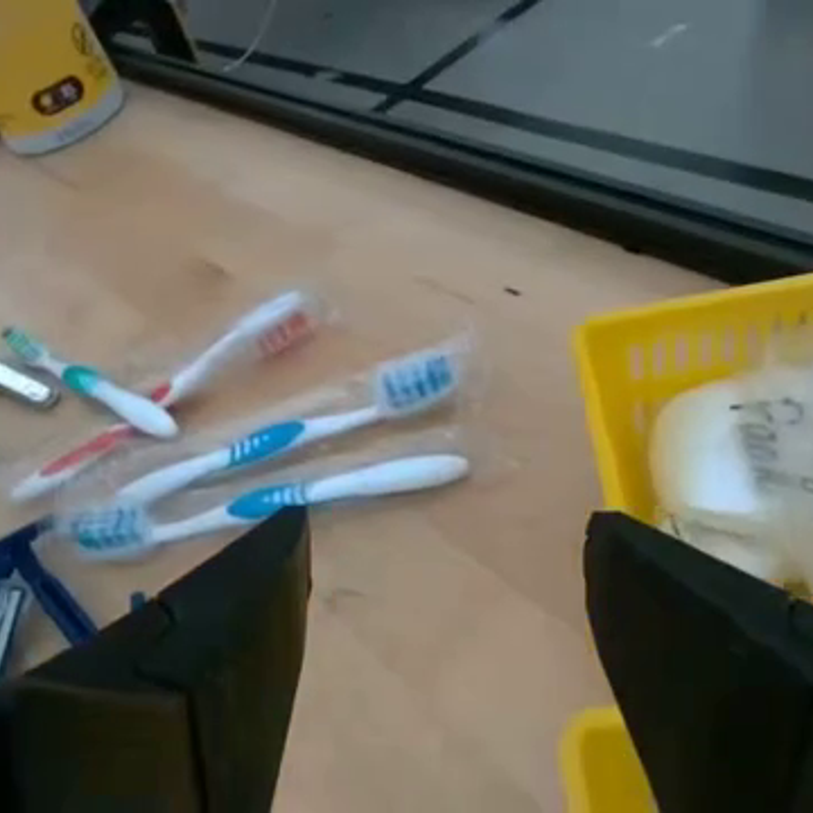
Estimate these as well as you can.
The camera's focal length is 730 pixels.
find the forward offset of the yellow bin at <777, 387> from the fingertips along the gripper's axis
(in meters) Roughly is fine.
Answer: Approx. 0.10 m.
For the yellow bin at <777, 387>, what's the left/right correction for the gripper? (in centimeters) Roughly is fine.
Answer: Estimate: 11 cm right.
